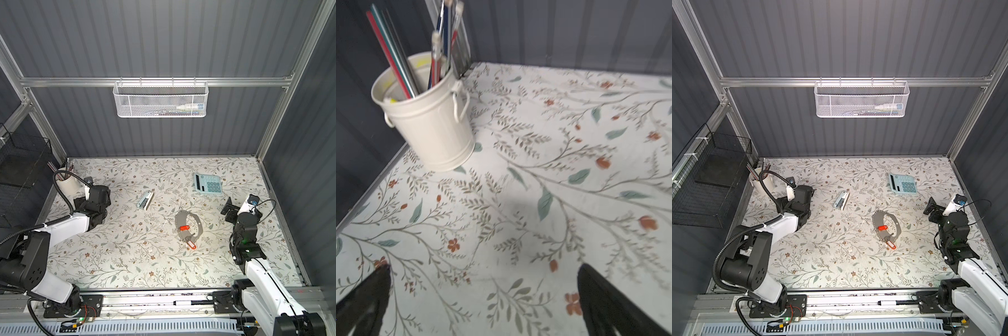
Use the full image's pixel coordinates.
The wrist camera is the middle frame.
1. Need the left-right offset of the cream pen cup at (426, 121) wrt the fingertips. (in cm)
6.1 cm to the left
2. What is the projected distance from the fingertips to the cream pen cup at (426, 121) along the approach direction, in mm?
150 mm
